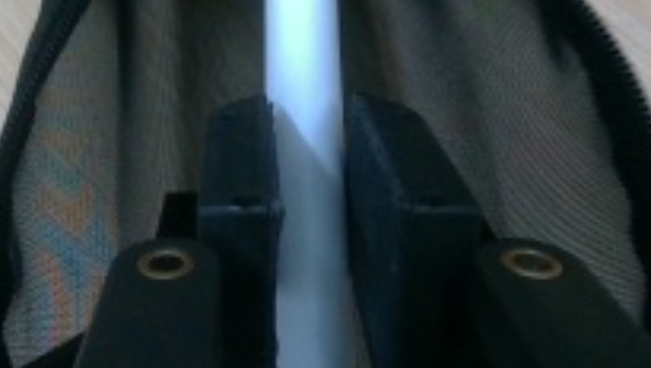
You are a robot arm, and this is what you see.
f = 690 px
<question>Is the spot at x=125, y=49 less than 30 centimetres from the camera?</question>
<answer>yes</answer>
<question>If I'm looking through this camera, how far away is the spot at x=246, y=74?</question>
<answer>~18 centimetres</answer>
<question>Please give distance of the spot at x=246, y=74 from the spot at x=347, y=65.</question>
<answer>~3 centimetres</answer>
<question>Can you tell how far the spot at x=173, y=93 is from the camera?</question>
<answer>~17 centimetres</answer>
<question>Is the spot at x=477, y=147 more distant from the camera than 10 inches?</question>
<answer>no</answer>
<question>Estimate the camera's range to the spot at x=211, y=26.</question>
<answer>~18 centimetres</answer>
